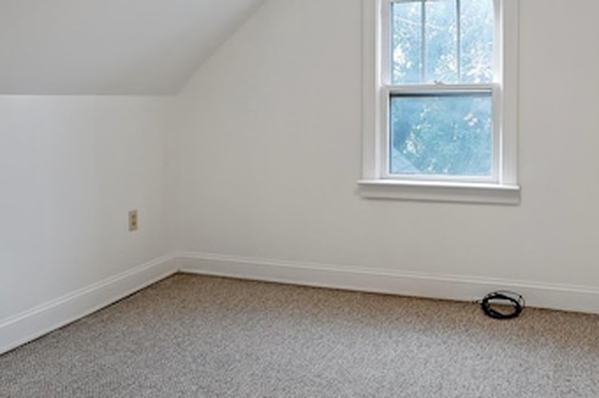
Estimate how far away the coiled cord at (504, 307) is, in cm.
346.3
